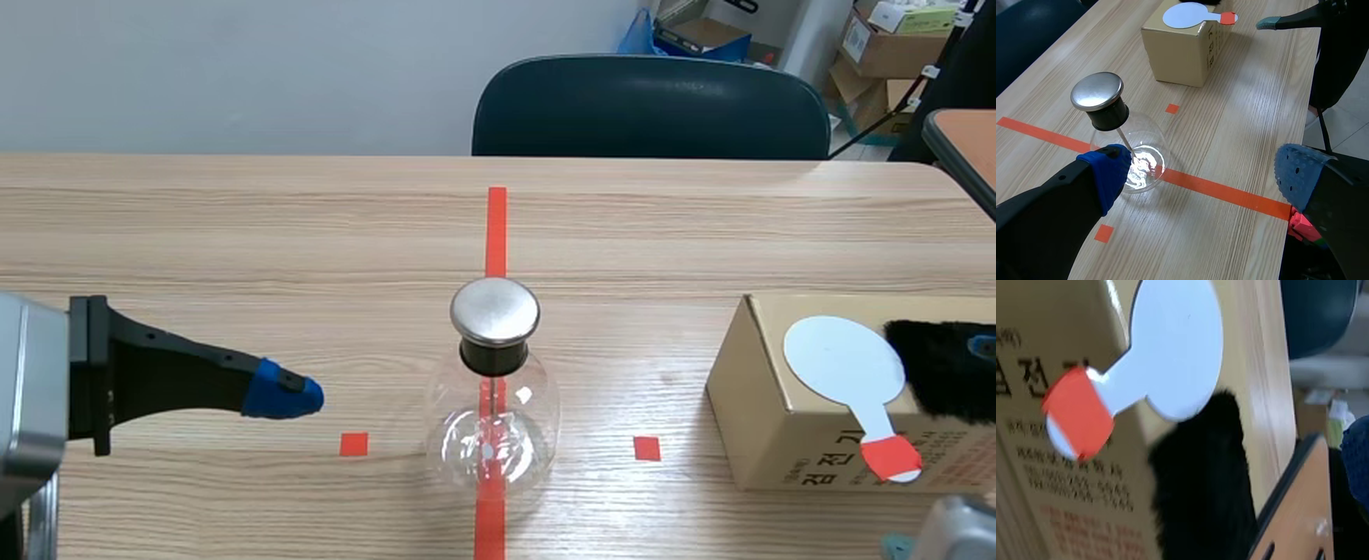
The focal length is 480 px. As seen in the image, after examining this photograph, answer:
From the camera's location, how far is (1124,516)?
0.23 m

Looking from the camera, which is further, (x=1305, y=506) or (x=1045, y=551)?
(x=1305, y=506)

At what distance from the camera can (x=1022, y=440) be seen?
24.7 centimetres

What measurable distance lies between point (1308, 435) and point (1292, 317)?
235 millimetres

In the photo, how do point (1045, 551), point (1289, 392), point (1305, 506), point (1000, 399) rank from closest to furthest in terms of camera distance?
point (1000, 399) → point (1045, 551) → point (1289, 392) → point (1305, 506)

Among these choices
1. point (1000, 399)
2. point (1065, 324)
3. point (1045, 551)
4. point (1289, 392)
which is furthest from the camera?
point (1289, 392)

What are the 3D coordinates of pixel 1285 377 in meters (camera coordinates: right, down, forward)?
(0.133, -0.055, 0.617)

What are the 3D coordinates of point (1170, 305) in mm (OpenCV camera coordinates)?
(-5, -48, 200)

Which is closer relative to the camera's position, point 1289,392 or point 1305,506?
point 1289,392

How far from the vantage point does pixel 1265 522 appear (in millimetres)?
606

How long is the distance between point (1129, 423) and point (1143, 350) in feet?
0.10

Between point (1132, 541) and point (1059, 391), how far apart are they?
105 millimetres

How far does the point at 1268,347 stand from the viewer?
56.4 cm

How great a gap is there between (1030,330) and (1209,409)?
0.09m

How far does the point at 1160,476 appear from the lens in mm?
201

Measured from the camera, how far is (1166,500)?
205 mm

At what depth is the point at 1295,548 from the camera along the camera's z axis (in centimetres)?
71.7

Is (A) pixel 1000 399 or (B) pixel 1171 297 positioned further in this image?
(A) pixel 1000 399

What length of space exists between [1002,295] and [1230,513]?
5.73 inches

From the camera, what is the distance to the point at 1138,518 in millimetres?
222

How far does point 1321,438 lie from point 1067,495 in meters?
0.61

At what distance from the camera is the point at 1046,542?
0.29 m

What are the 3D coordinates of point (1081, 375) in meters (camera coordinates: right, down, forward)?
(-0.034, -0.015, 0.161)
